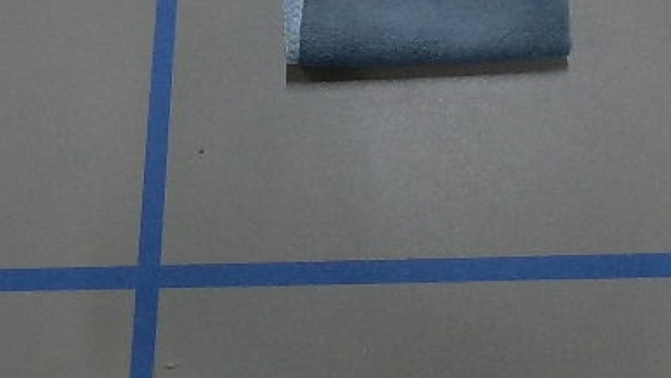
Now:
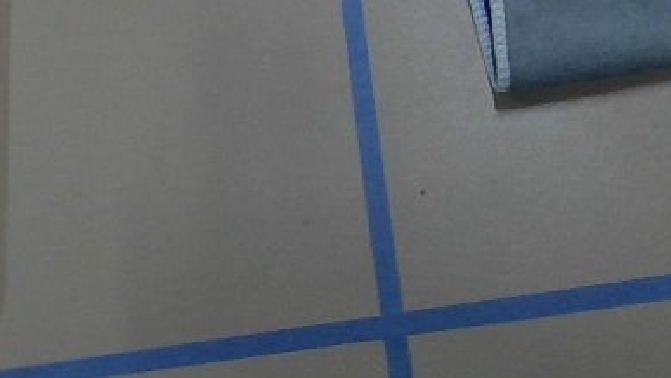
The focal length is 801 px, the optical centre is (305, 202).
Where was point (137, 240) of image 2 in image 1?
out of view
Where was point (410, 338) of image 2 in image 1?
[161, 291]
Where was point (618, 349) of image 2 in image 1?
[354, 323]
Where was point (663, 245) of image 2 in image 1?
[414, 230]
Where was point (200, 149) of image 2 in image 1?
out of view
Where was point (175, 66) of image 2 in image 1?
out of view
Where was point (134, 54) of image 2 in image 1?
out of view
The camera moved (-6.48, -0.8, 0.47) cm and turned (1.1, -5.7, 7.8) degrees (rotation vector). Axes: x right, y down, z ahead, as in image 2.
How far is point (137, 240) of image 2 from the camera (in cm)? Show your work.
Same point in image 1: out of view, so can't triangulate
Depth by eye ≈ 37.9 cm
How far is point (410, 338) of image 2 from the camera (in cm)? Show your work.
Same point in image 1: (161, 291)
Lens distortion: small
With the camera's turn undone = (161, 291) rotated by (-1.1, 5.7, -7.8) degrees = (256, 319)
Parallax in x = 256 − 410 = -154 px
Pixels from centre = 256 − 305 = -49 px
Depth = (focal length × move right − pixels from centre × move ahead) / parallax = (801 × (-6.48) − (-49) × 0.47) / (-154) = (-5190.48 − (-23.03)) / (-154) = -5167.45 / (-154) = 33.6 cm
